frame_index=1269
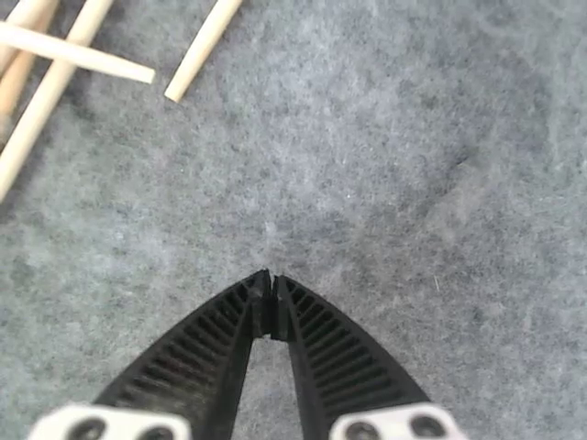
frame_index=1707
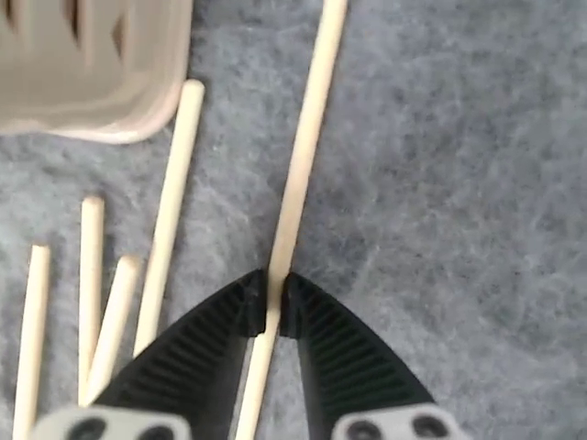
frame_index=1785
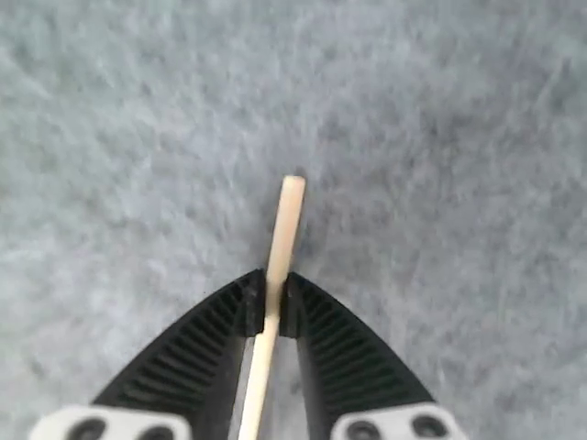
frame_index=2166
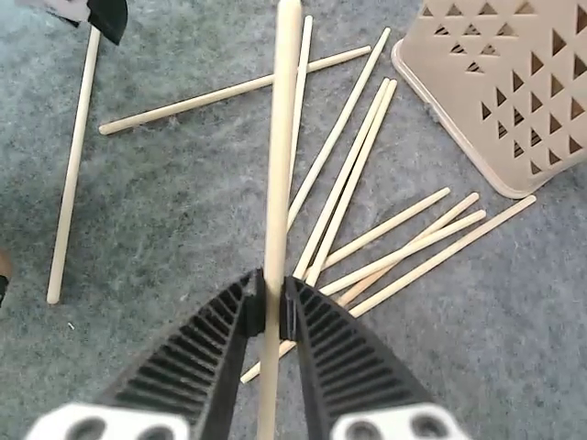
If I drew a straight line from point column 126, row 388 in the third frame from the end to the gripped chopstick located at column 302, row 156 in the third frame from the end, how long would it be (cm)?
I'd say 7.0 cm.
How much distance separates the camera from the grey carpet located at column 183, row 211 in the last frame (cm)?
Roughly 24.8 cm.
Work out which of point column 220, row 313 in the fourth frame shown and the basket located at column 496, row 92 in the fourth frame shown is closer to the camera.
Point column 220, row 313 in the fourth frame shown, it seems.
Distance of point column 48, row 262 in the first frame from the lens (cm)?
Point column 48, row 262 in the first frame sits about 12.7 cm away.
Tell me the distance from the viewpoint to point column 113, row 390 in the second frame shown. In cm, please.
Its depth is about 8.2 cm.
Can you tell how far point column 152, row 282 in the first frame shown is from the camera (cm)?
13.3 cm from the camera.
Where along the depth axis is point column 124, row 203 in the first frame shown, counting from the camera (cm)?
Maybe 13.0 cm.
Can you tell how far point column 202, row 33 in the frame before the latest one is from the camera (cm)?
About 10.1 cm from the camera.
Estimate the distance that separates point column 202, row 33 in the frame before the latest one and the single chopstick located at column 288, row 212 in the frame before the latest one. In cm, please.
That's roughly 4.9 cm.
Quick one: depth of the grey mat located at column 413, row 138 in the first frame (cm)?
The camera is 14.4 cm from the grey mat located at column 413, row 138 in the first frame.
